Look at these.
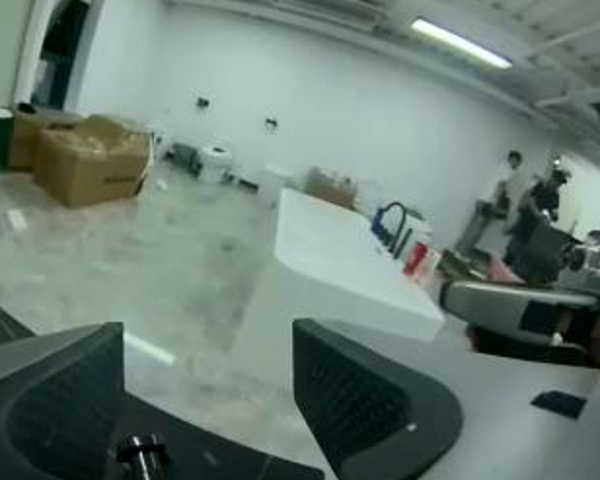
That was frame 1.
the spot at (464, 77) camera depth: 12.1 feet
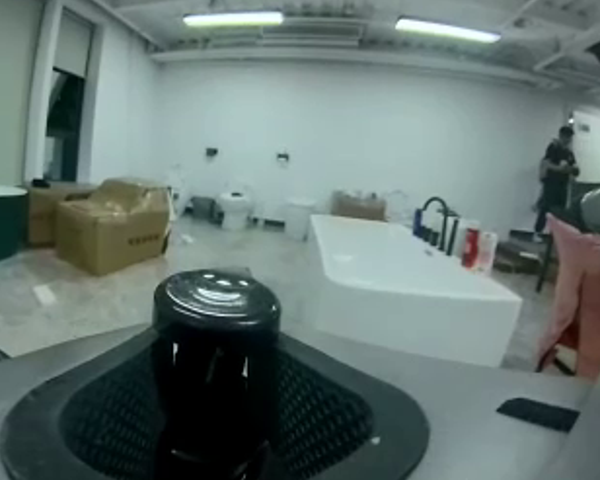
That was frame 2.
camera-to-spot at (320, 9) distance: 9.8 feet
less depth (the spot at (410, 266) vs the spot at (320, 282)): the spot at (320, 282)
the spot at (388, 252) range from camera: 5.1 feet
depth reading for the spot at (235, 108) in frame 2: 13.4 feet
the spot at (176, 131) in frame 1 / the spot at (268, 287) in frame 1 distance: 12.6 feet
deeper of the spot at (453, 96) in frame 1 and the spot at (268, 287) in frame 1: the spot at (453, 96) in frame 1
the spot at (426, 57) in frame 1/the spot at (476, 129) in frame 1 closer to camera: the spot at (426, 57) in frame 1
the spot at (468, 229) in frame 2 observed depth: 4.6 feet
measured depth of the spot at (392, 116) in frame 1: 13.6 feet
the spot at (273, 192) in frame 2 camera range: 14.3 feet
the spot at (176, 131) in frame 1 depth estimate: 13.4 feet
